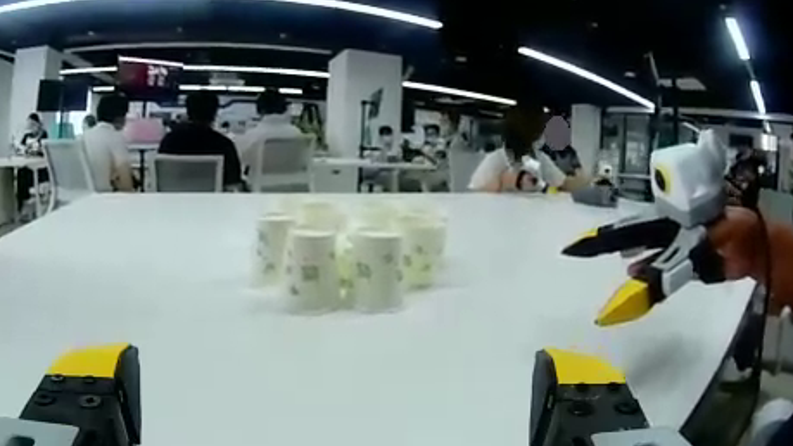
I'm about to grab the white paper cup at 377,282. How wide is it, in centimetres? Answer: 4.8 centimetres
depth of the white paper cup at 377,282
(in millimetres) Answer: 377 millimetres
